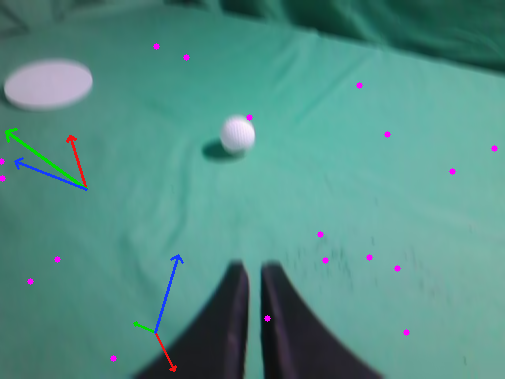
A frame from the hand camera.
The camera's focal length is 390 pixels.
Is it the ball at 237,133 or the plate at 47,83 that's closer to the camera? The ball
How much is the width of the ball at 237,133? 3.9 centimeters
